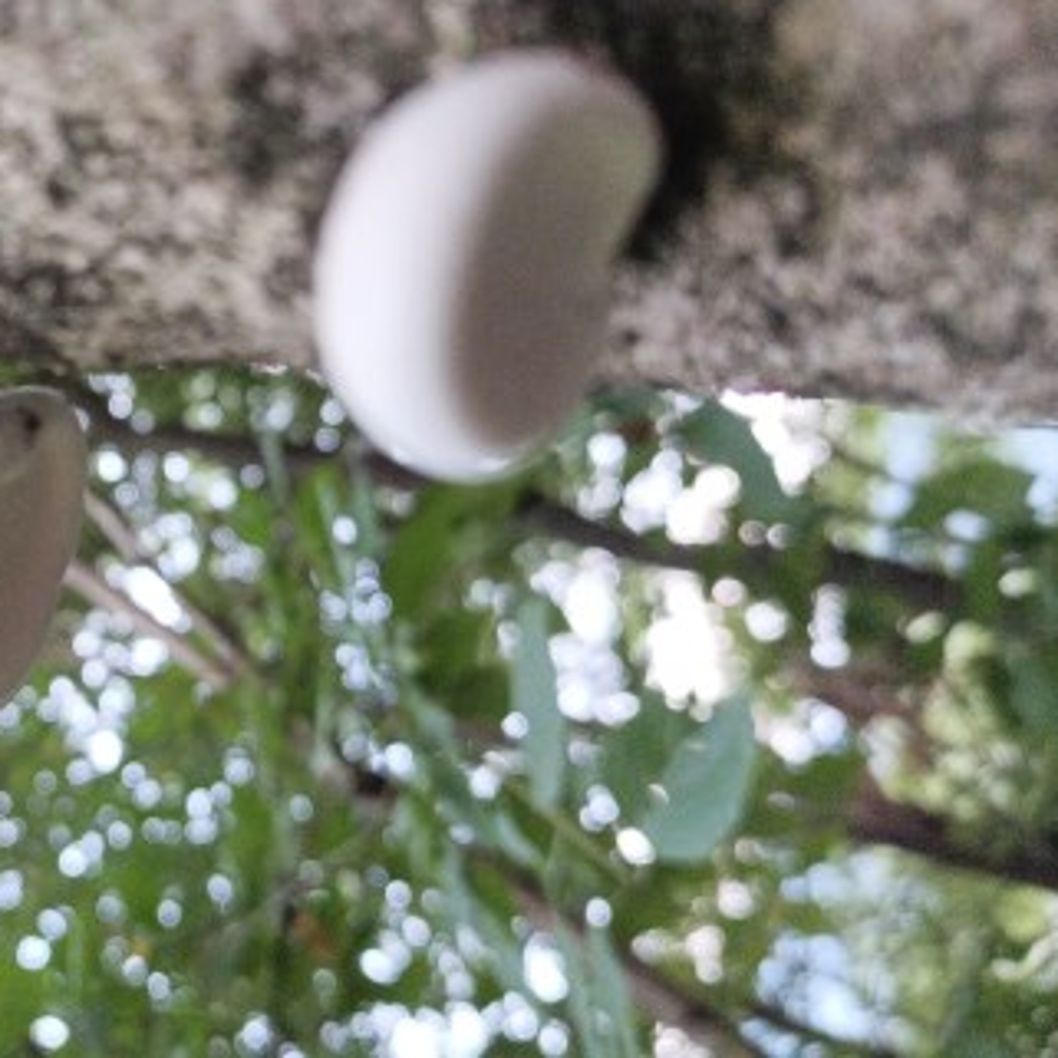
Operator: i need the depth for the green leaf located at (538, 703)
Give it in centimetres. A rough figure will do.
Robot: 111
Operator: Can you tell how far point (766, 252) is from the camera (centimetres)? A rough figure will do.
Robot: 85
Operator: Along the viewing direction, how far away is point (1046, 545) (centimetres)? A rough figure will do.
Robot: 144
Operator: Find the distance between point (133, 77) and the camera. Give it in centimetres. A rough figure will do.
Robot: 85
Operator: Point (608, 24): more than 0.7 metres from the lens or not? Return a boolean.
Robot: True
